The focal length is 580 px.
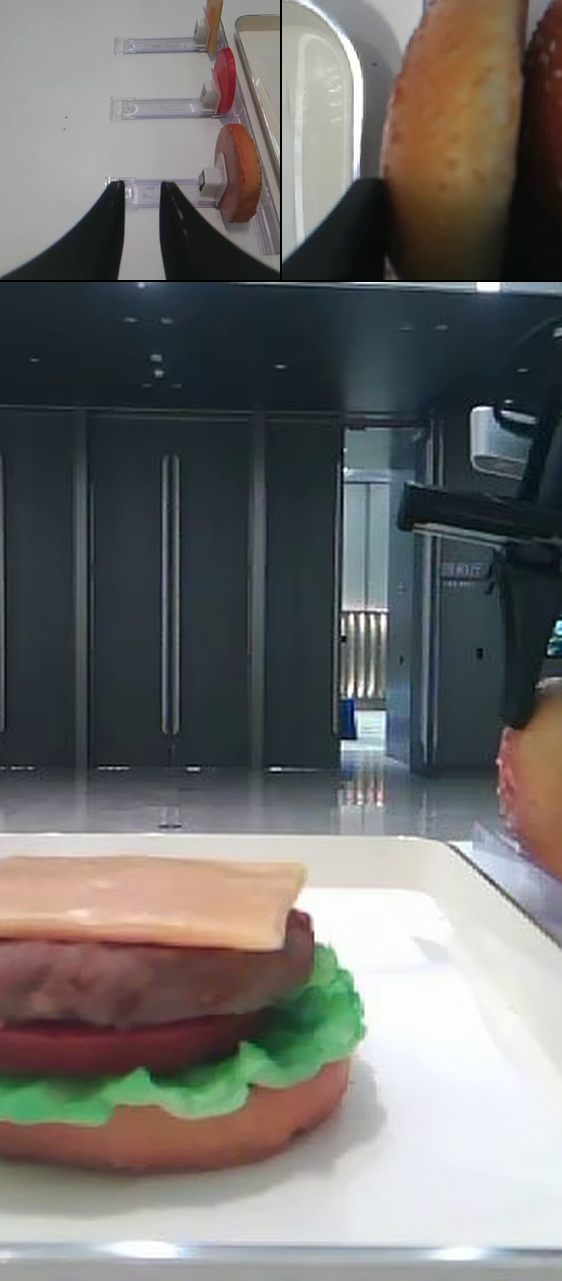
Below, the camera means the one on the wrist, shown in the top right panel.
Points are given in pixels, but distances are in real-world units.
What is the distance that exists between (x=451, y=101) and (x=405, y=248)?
0.029 m

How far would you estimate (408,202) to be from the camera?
0.358 ft

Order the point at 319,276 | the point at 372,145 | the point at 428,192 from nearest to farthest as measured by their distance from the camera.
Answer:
the point at 319,276 < the point at 428,192 < the point at 372,145

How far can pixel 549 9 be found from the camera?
0.134 metres

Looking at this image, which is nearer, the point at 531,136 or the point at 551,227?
the point at 551,227

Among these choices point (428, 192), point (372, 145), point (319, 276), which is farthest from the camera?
point (372, 145)

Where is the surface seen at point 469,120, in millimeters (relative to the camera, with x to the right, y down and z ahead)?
(8, -3, 103)

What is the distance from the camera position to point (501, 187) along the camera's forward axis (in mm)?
103

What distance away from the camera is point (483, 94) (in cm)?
10.3

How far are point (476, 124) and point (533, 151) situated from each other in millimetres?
24

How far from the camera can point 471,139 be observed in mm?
102

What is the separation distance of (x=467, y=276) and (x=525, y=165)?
0.029 m

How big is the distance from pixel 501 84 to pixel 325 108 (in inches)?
4.48

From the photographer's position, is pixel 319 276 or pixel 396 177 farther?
pixel 396 177

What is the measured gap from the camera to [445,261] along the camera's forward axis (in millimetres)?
106

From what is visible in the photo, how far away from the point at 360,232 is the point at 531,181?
0.042m

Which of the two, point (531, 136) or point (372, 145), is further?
point (372, 145)

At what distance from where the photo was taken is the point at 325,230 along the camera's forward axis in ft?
0.319

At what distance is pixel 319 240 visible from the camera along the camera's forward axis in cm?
9.4

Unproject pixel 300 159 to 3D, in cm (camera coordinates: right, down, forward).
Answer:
(-4.3, 0.7, 21.2)

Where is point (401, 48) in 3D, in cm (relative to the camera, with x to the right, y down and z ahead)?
(-0.7, -3.2, 20.2)

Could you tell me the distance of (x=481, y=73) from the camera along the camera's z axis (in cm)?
10.4
